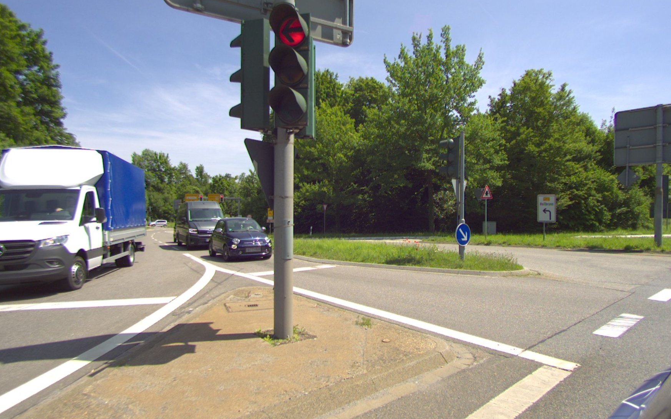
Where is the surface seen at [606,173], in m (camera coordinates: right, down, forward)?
(24.95, -3.18, 35.73)

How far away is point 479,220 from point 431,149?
39.7 ft

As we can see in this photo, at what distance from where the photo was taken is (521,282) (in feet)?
26.6

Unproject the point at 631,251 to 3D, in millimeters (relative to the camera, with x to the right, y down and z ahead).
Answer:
(11419, 1544, 15017)

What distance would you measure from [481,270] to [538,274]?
1.32 metres

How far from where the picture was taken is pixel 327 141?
34.8 m

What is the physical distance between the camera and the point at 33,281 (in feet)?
23.5

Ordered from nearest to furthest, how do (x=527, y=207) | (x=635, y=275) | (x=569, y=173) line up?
(x=635, y=275) < (x=527, y=207) < (x=569, y=173)

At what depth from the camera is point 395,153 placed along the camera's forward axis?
31.0 metres

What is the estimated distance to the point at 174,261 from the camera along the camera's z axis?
42.9 ft

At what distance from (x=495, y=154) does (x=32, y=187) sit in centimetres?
2818

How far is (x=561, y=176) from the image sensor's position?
32326 mm

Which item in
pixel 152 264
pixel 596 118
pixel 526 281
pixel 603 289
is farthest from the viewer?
pixel 596 118

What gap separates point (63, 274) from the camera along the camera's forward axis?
732cm

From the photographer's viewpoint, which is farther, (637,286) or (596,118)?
(596,118)

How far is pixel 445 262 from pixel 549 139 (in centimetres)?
2712

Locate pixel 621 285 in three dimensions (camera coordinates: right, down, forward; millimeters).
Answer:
(5789, 1487, 7852)

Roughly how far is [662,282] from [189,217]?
59.4 ft

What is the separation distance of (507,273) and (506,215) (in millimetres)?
29440

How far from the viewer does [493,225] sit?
34856 mm

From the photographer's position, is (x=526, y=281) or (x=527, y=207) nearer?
(x=526, y=281)

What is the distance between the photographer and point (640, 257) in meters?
12.5

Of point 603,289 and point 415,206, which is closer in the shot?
point 603,289
